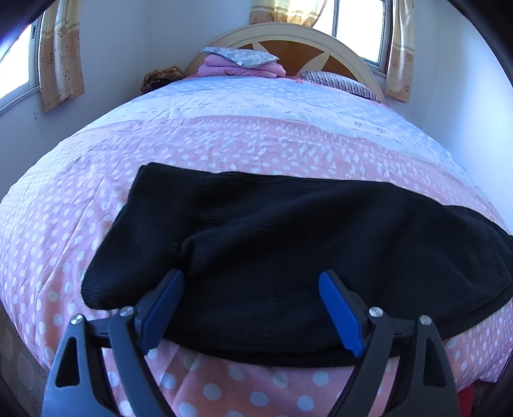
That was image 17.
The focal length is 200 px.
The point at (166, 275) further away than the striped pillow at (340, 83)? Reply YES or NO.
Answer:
NO.
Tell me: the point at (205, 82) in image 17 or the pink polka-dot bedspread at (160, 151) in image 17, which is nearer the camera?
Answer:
The pink polka-dot bedspread at (160, 151) in image 17.
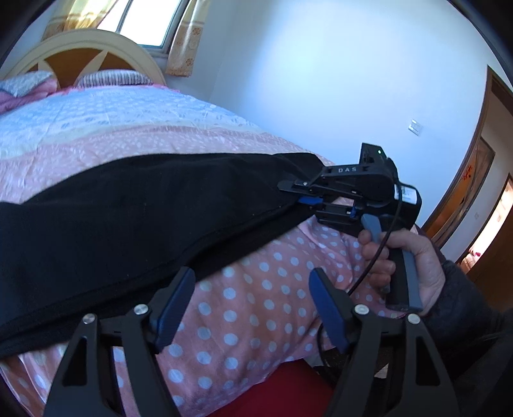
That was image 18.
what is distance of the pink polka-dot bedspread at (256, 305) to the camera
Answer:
Roughly 0.148 m.
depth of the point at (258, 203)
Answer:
Roughly 0.222 m.
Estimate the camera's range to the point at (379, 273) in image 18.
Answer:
Roughly 0.159 m.
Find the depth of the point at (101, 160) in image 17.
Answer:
Roughly 0.213 m.
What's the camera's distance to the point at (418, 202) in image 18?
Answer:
Roughly 0.153 m.
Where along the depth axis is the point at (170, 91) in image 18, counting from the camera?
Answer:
Roughly 0.971 m.
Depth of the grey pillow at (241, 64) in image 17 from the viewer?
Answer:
Roughly 0.905 m.
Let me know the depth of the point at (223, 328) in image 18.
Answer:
Roughly 0.124 m.
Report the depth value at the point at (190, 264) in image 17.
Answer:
Roughly 0.106 m.
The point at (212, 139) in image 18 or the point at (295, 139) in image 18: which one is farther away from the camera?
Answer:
The point at (295, 139) in image 18.
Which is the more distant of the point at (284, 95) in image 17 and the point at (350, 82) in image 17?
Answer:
The point at (350, 82) in image 17.
